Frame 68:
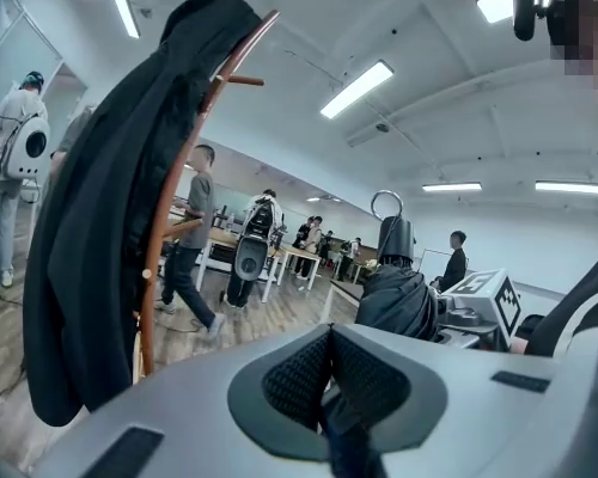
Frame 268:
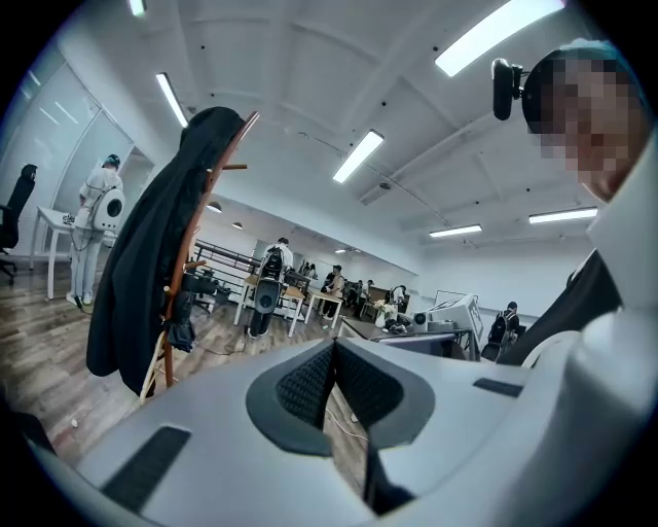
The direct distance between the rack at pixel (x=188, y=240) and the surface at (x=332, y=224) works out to 3.52 meters.
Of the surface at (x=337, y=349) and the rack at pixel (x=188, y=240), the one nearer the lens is the surface at (x=337, y=349).
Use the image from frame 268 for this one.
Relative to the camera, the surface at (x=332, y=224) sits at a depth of 3.80 meters.
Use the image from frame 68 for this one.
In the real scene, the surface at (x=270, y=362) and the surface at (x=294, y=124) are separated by 3.92 meters, point to point.
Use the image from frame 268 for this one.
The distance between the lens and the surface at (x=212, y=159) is 0.42 meters.
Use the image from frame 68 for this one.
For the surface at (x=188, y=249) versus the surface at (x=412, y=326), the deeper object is the surface at (x=188, y=249).
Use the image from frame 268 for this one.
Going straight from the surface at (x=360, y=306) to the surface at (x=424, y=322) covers 4.88 meters.
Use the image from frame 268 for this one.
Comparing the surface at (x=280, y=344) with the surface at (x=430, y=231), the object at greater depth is the surface at (x=430, y=231).
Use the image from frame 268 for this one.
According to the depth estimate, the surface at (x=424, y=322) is 0.20 meters from the camera.
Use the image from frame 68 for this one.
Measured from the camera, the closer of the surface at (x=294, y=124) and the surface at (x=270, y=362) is the surface at (x=270, y=362).
